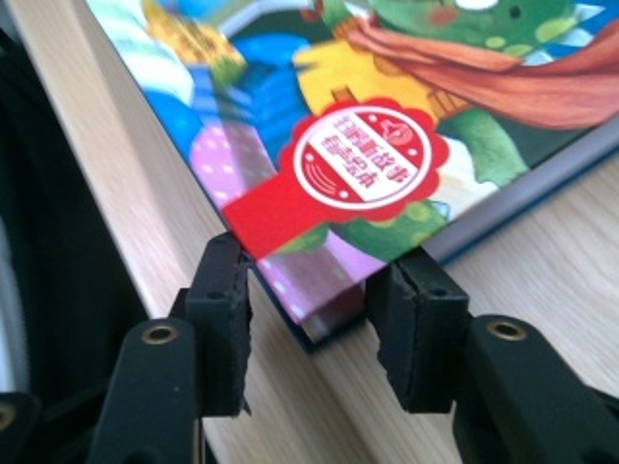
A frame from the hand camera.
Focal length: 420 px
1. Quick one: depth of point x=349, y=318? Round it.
Around 10cm.
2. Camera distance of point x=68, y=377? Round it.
Roughly 18cm from the viewpoint.
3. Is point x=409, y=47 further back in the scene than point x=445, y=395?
yes
